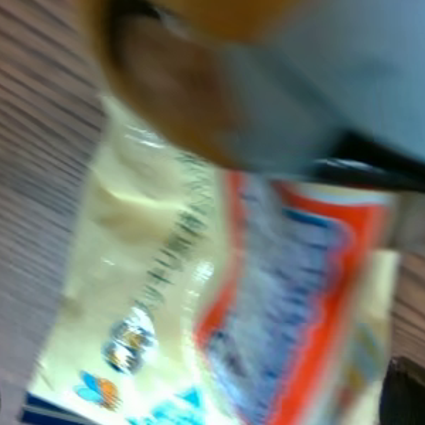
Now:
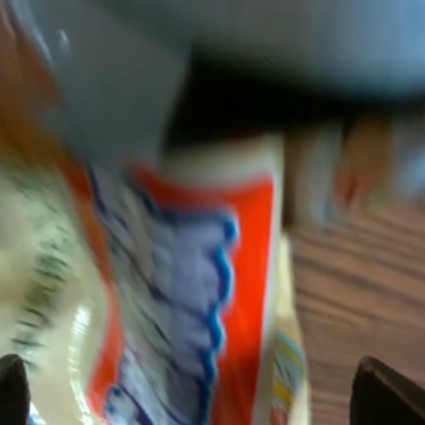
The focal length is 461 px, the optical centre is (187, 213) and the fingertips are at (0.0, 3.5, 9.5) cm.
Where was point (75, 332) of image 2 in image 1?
[195, 279]
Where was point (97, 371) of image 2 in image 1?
[206, 315]
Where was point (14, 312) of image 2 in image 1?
[154, 251]
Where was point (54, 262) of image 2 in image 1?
[193, 221]
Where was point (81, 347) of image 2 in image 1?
[199, 293]
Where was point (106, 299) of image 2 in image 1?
[228, 261]
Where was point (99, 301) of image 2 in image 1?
[222, 260]
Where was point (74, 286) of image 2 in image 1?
[206, 244]
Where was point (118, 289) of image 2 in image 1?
[241, 256]
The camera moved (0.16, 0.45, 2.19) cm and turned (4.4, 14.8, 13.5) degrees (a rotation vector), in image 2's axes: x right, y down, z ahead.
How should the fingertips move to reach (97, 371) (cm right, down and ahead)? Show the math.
Match in image 1: (206, 315)
Lens distortion: small, but the shift is too small to rely on once the turn is undone
Depth ≈ 10.9 cm
Right of the camera = (x - centre x) * depth / focal length = (97 - 187) * 10.9 / 461 = -2.1 cm
Down from the camera = (y - centre y) * depth / focal length = (371 - 213) * 10.9 / 461 = 3.7 cm
From the fingertips = (right, down, depth) - fingertips = (-2.1, 3.7, 10.9) - (0.0, 3.5, 9.5) = (-2.1, 0.2, 1.4) cm
Would the fingertips close on that exact spot? maybe
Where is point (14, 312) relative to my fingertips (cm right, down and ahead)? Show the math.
Match in image 1: (154, 251)
Lens distortion: small
With the camera's turn undone = (154, 251) rotated by (-4.4, -14.8, -13.5) degrees = (44, 311)
Shift in x = 44 - 14 = 30 px
Pixels from centre = 44 - 187 = -143 px
Depth = (focal length * move right - pixels from centre * move ahead) / shift = (461 * 0.16 - (-143) * 2.19) / 30 = (73.76 - (-313.17)) / 30 = 386.93 / 30 = 12.9 cm
Right of the camera = (x - centre x) * depth / focal length = (14 - 187) * 12.9 / 461 = -4.8 cm
Down from the camera = (y - centre y) * depth / focal length = (312 - 213) * 12.9 / 461 = 2.8 cm
From the fingertips = (right, down, depth) - fingertips = (-4.8, 2.8, 12.9) - (0.0, 3.5, 9.5) = (-4.8, -0.7, 3.4) cm
Would the fingertips close on that exact spot? no
